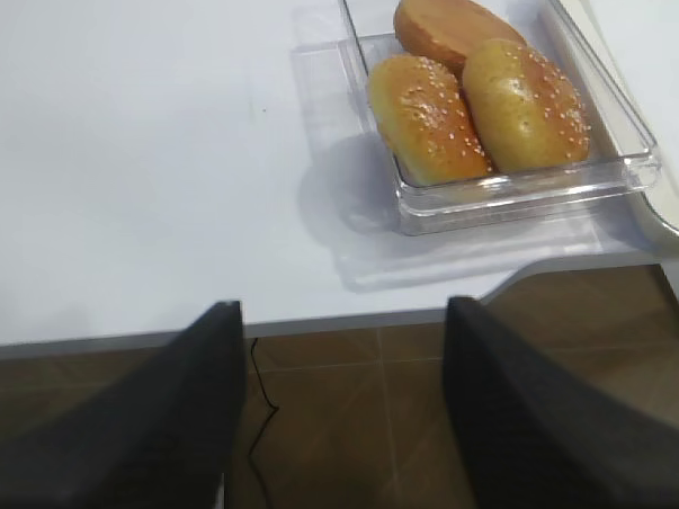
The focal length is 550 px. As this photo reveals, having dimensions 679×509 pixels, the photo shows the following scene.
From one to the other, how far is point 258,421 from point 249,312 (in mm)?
841

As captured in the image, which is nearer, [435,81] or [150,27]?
[435,81]

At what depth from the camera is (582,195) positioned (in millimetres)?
279

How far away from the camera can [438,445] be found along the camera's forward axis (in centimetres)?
104.8

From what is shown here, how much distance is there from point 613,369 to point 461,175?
101.2 cm

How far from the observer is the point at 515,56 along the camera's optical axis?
11.15 inches

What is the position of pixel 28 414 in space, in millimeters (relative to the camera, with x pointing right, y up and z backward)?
(-578, -298, -1050)

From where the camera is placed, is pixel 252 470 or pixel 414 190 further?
pixel 252 470

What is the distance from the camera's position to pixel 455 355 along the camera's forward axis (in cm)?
11.1

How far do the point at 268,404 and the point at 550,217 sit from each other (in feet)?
2.84

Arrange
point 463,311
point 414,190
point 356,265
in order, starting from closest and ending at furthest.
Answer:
point 463,311
point 414,190
point 356,265

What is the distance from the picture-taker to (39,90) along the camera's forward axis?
1.206ft

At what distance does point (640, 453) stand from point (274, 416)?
106.2cm

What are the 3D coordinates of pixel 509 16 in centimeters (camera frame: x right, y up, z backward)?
(12.8, 17.9, -41.1)

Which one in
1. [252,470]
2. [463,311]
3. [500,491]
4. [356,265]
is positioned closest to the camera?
[500,491]

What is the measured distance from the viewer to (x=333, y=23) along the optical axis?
16.01 inches

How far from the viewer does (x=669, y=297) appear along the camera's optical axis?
1198 millimetres

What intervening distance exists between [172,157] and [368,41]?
0.17 metres

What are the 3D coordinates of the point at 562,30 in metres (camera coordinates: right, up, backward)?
(0.152, 0.152, -0.373)

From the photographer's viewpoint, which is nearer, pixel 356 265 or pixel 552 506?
pixel 552 506

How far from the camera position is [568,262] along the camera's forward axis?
309 mm

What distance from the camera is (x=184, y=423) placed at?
0.268 feet

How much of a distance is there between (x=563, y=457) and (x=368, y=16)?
1.319 ft
